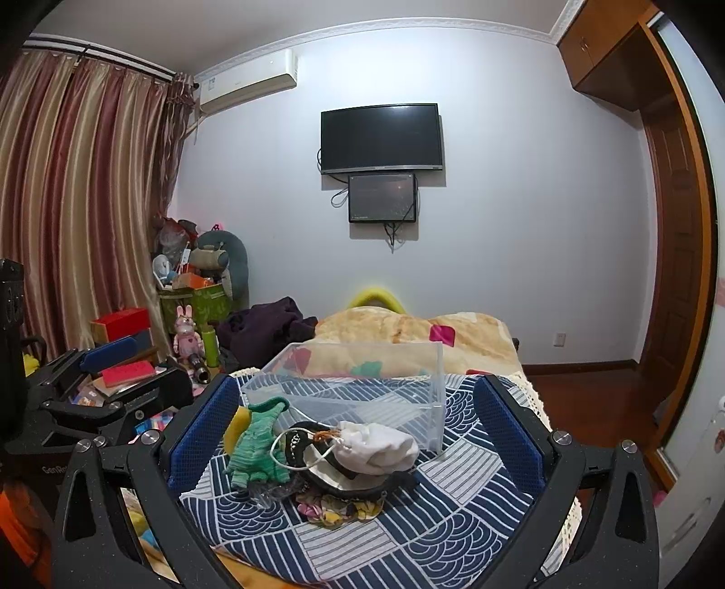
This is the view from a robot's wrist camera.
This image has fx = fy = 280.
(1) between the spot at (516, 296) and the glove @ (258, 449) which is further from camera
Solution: The spot at (516, 296)
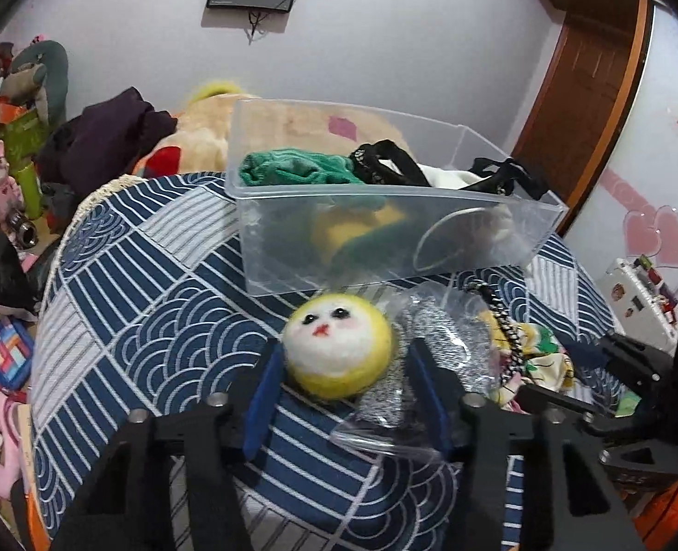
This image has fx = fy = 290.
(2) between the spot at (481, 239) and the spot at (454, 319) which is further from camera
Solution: The spot at (481, 239)
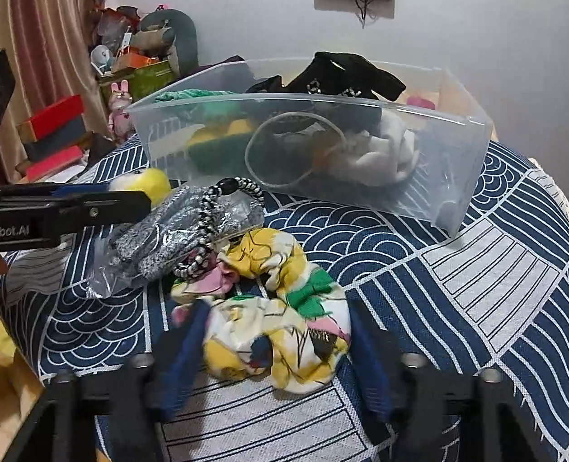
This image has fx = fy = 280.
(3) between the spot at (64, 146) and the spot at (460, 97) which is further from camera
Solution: The spot at (64, 146)
